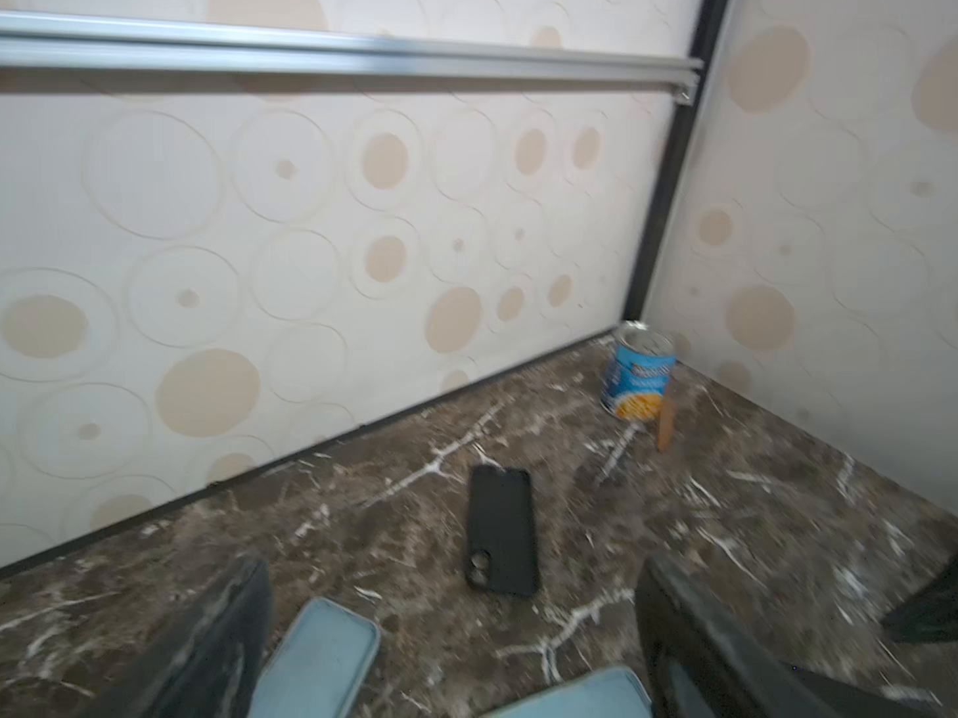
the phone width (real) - 73 mm
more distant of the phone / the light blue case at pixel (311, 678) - the phone
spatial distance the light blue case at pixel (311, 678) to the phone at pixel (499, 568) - 185 mm
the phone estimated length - 136 mm
